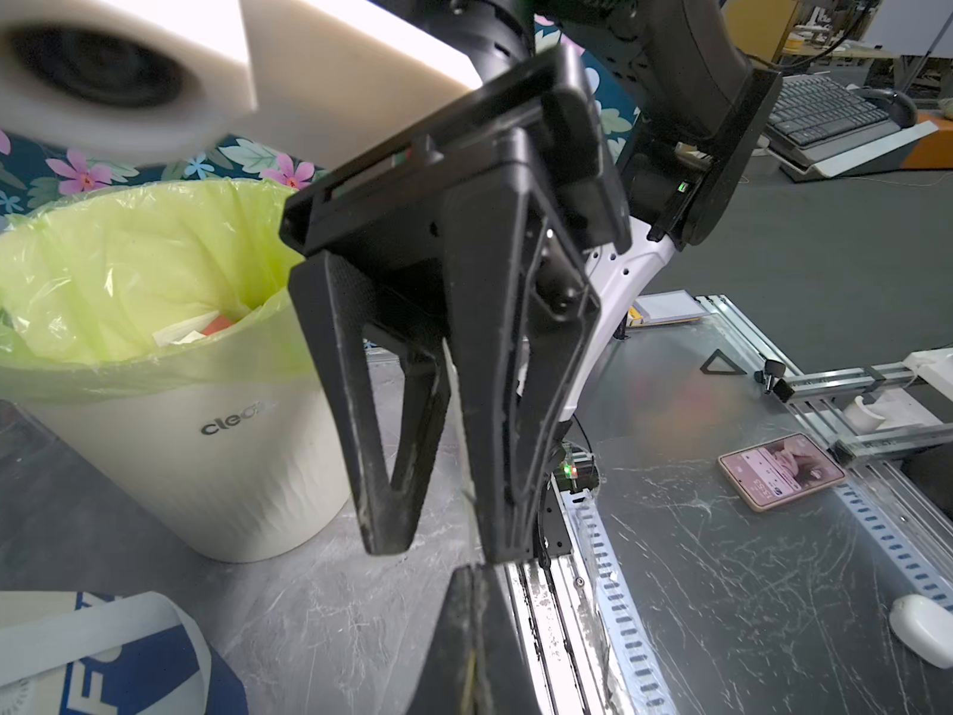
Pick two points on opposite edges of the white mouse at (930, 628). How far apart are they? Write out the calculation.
Actual span: about 5.7 cm
Edges: (914, 652), (945, 609)
Span in the image = sqrt((945 - 914)^2 + (652 - 609)^2) = 53 px
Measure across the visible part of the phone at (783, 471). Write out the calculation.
Actual span: about 8.4 cm
Edges: (771, 441), (794, 500)
Span in the image = sqrt((794 - 771)^2 + (500 - 441)^2) = 63 px
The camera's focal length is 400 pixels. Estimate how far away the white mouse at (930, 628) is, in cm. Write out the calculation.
Depth = focal length * actual span / span in the image = 400 * 5.7 / 53 = 43.0 cm
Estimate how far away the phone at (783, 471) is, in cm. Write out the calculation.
Depth = focal length * actual span / span in the image = 400 * 8.4 / 63 = 53.3 cm
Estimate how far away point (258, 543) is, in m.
0.420
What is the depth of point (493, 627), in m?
0.074
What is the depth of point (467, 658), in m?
0.067
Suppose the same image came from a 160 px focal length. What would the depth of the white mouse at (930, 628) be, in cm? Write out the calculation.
Depth = focal length * actual span / span in the image = 160 * 5.7 / 53 = 17.2 cm
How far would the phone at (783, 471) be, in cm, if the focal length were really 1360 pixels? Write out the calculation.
Depth = focal length * actual span / span in the image = 1360 * 8.4 / 63 = 181.3 cm
